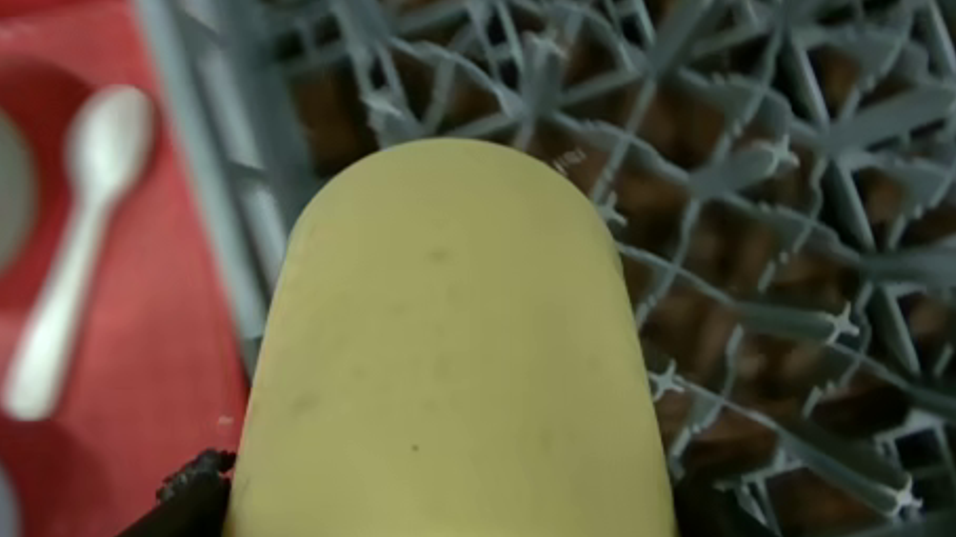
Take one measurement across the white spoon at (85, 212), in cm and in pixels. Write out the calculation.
Actual size ≈ 15.7 cm
Opposite edges: (17, 418), (127, 86)
Apparent size = sqrt((127 - 17)^2 + (418 - 86)^2) = 350 px
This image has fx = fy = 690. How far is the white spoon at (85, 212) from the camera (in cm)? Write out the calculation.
Distance from the camera = focal length * actual size / apparent size = 690 * 15.7 / 350 = 31.0 cm
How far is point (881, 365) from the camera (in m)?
0.27
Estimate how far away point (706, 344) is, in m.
0.28
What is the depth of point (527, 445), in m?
0.08
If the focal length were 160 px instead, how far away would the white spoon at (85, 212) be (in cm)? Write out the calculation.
Distance from the camera = focal length * actual size / apparent size = 160 * 15.7 / 350 = 7.2 cm
